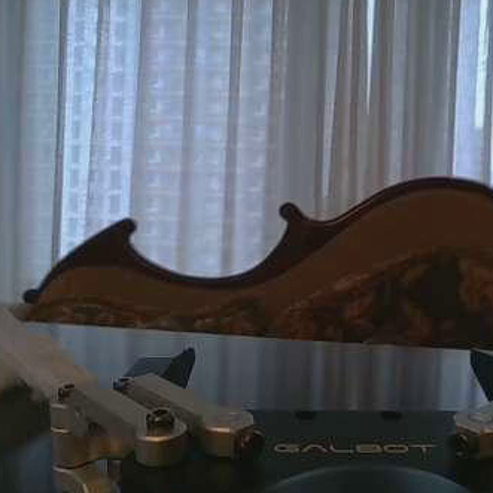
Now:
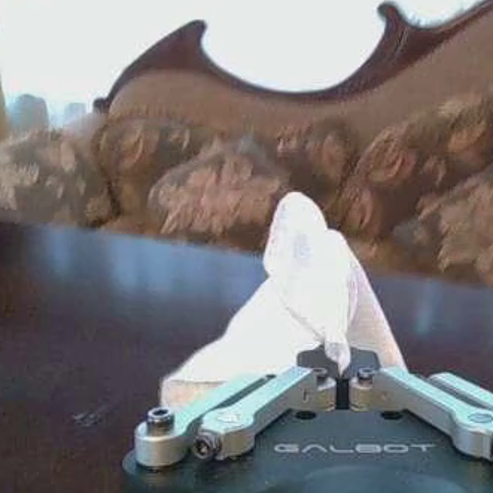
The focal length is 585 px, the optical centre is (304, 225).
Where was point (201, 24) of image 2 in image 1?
[130, 223]
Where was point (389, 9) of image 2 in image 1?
[290, 208]
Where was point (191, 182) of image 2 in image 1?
hidden
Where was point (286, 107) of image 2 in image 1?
[204, 291]
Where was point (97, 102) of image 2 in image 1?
[27, 293]
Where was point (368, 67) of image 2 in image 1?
[275, 256]
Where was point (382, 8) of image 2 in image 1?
[284, 208]
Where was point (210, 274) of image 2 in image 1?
[136, 340]
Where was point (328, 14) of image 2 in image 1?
[242, 220]
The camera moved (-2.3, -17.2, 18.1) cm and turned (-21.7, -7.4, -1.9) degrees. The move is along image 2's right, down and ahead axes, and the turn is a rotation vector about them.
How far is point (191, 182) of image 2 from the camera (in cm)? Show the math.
Same point in image 1: hidden, so can't triangulate
Estimated depth ≈ 143.5 cm
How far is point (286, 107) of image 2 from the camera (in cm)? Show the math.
Same point in image 1: (204, 291)
Lens distortion: small
With the camera's turn undone = (204, 291) rotated by (21.7, 7.4, 1.9) degrees = (281, 64)
Parallax in y = 64 - 107 = -43 px
Pixels from centre = 64 - 225 = -161 px
Depth = (focal length · move down - pixels from centre · move ahead) / parallax = (585 · (-17.2) - (-161) · 18.1) / (-43) = (-10062 - (-2914.1)) / (-43) = -7147.9 / (-43) = 166.2 cm
